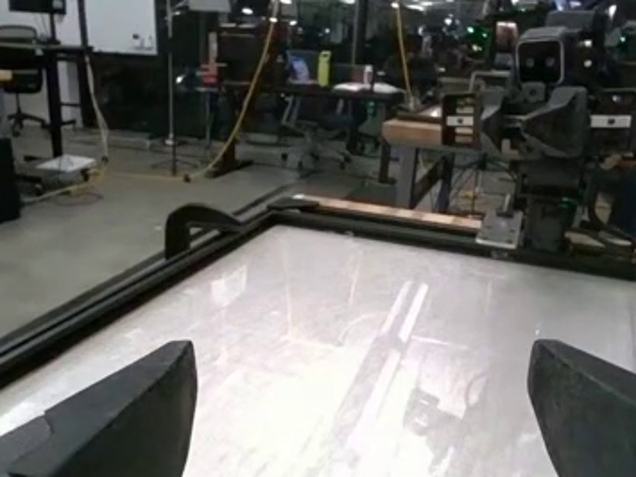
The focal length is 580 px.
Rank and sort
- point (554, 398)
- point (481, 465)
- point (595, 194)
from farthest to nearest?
point (595, 194) > point (481, 465) > point (554, 398)

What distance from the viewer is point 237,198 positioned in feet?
13.927

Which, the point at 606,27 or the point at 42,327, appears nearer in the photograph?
the point at 42,327

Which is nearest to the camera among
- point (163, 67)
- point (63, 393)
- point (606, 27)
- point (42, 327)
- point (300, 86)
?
point (63, 393)

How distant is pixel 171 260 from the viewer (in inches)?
24.86

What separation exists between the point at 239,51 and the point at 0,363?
4065 millimetres

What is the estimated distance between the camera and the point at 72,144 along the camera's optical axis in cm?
522.1

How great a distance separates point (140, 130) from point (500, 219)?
5.072m

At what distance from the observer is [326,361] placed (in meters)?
0.476

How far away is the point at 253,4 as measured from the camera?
4831 millimetres

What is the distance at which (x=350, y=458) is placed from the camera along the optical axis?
36.3cm

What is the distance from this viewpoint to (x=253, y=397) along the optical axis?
1.381 feet

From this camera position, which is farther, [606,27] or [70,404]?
[606,27]

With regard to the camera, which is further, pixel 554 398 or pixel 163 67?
pixel 163 67

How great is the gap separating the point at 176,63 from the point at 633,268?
15.866 ft

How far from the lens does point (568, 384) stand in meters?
0.092

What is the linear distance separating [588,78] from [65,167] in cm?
413.1

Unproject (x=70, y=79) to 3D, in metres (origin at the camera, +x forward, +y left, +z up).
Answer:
(5.480, 2.327, 1.486)

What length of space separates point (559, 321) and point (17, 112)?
18.234 feet

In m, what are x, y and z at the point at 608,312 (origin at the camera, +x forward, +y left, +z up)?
(0.598, -0.300, -0.077)

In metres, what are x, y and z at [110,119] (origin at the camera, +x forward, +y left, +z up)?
(5.484, 1.959, 1.116)

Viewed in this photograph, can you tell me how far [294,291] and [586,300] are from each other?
31.6 cm

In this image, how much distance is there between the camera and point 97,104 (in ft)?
17.805
